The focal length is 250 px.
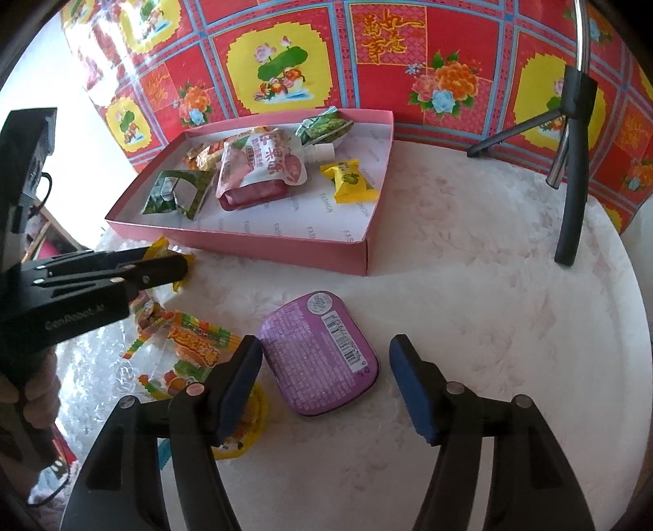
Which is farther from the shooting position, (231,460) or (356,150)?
(356,150)

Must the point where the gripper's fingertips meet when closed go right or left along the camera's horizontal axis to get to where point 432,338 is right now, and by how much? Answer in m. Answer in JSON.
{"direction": "right", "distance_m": 0.055}

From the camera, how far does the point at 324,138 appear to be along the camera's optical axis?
0.635ft

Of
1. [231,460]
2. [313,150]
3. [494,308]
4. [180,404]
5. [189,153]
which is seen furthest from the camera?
[189,153]

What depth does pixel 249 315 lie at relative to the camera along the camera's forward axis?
0.143 meters

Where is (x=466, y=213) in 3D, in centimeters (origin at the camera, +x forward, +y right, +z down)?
(16.3, 10.4, -4.4)

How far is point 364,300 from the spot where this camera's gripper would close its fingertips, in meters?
0.030

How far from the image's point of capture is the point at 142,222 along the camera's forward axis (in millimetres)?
215

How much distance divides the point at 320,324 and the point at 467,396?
0.239 ft

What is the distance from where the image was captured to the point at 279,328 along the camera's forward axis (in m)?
0.120

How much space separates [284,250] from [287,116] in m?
0.183

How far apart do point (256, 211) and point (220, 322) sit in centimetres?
9.1

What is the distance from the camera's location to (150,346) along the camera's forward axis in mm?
127

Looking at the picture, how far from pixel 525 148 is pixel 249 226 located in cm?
28.2

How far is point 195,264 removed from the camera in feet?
0.561

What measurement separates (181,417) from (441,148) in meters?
0.282

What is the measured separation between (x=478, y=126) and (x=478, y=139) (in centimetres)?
1.6

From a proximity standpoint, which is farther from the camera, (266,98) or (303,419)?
(266,98)

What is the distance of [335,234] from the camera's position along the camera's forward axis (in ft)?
0.539

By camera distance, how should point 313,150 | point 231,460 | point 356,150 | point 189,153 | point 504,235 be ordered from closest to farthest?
point 231,460
point 504,235
point 313,150
point 356,150
point 189,153

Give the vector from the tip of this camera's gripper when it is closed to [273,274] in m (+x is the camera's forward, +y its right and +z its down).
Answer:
(0.027, -0.036, -0.036)

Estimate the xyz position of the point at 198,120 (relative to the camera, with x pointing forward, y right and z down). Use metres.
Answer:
(0.254, -0.170, -0.202)

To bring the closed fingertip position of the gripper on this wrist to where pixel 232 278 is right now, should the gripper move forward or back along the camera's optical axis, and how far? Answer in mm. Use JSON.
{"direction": "forward", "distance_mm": 30}

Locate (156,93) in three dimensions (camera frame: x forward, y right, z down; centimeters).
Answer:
(21.4, -23.4, -24.5)

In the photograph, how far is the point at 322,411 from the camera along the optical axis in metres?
0.098

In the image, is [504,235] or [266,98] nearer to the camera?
[504,235]

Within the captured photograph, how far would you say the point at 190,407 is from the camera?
0.061 m
